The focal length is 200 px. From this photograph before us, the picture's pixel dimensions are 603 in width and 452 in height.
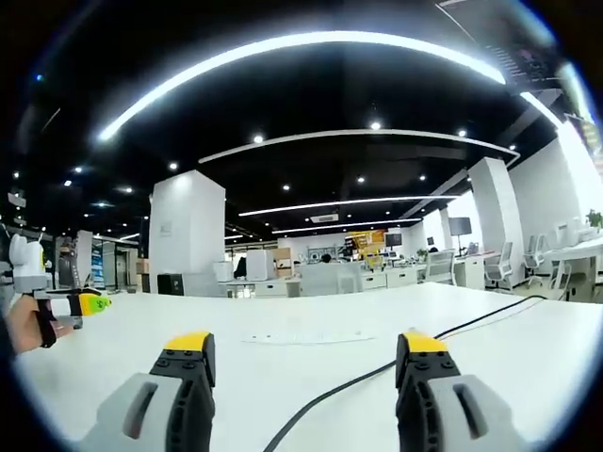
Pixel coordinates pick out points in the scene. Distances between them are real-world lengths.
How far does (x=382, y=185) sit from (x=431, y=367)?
5190 mm

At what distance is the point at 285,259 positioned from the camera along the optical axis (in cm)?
318.3

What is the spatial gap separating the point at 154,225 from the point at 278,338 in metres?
3.329

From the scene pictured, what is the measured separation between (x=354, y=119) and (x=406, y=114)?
2.663 feet

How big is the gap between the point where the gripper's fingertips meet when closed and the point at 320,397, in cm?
13.4

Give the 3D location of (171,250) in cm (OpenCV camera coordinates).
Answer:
(-200.7, 17.6, 252.4)

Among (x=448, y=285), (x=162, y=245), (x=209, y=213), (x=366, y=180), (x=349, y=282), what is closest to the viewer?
(x=448, y=285)

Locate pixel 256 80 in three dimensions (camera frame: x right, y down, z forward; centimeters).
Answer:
(-55.6, -184.0, 170.7)

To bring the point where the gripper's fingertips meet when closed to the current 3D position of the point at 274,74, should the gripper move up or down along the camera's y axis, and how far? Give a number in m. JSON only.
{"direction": "up", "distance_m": 1.925}

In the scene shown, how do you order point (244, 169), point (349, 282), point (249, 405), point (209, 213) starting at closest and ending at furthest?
point (249, 405) < point (349, 282) < point (209, 213) < point (244, 169)

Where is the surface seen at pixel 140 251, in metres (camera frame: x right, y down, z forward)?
(-2.842, 0.218, 2.582)

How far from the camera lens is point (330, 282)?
1.470 metres

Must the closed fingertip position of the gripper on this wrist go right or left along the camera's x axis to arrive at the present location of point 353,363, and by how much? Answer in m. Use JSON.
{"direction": "right", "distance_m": 0.066}

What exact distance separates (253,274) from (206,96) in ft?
7.870

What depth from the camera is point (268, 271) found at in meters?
2.479

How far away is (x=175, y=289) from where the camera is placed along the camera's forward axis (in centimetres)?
208.1

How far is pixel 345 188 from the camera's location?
15.938 feet

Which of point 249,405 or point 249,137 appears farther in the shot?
point 249,137

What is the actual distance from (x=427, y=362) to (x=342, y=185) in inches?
192.77

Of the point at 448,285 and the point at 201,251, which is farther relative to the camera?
the point at 201,251

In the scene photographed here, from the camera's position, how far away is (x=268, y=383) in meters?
0.222

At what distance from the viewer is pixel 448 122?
216.6 cm

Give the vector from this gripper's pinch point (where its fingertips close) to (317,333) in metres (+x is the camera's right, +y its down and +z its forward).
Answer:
(0.020, 0.166, 0.301)

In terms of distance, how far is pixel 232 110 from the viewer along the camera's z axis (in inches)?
83.87

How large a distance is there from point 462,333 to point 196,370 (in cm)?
41.4

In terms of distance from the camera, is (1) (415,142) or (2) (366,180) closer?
(1) (415,142)

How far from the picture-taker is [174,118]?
1.928 m
